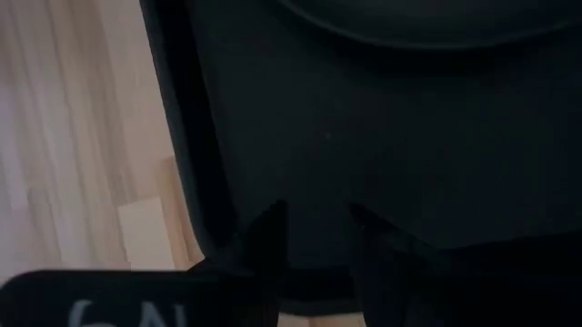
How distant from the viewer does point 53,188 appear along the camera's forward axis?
0.25 meters

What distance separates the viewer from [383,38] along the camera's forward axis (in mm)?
168

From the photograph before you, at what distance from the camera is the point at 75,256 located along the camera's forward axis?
0.800ft

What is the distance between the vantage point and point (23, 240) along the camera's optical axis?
0.26 meters

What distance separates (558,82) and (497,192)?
62 mm

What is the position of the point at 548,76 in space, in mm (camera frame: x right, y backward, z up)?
(130, -148, 46)

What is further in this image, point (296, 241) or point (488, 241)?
point (296, 241)

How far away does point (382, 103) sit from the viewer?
0.559ft

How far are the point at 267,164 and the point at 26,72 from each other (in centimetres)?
23.2

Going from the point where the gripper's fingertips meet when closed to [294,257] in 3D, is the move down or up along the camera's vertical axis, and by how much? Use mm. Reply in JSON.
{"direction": "down", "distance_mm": 39}

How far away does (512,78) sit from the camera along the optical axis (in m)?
0.15

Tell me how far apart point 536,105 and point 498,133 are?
0.070 ft

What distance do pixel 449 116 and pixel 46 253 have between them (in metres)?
0.33

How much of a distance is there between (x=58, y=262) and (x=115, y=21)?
0.673ft

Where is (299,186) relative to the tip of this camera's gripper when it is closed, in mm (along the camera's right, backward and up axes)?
(-6, -76, 6)

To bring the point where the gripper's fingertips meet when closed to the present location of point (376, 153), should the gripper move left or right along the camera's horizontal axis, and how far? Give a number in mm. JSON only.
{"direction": "right", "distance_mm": 39}

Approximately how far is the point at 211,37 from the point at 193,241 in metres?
0.14

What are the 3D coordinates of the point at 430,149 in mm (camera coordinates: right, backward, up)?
(77, -164, 10)

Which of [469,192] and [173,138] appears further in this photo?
[173,138]

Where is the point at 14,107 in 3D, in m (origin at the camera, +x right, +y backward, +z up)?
(-0.243, -0.255, 0.052)

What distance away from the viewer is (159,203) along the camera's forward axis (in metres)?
0.22

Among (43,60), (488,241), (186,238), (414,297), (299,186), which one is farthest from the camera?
(43,60)

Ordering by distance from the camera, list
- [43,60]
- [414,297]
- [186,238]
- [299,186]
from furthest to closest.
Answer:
1. [43,60]
2. [186,238]
3. [299,186]
4. [414,297]

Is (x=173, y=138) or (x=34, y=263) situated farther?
(x=34, y=263)

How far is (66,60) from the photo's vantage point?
0.776 ft

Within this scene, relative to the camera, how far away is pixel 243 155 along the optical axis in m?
0.20

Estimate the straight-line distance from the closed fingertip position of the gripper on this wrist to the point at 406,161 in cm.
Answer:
8.3
